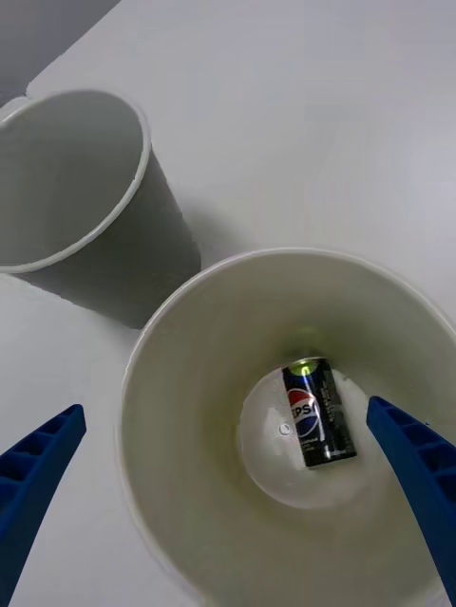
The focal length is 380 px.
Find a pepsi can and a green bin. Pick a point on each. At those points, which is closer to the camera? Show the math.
Pepsi can: at (317, 413), depth ~ 36.7 cm
Green bin: at (191, 398), depth ~ 31.7 cm
Comparison: 31.7 < 36.7
Closer: green bin
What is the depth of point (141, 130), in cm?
33.3
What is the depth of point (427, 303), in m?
0.207
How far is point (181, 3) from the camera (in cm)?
76.8
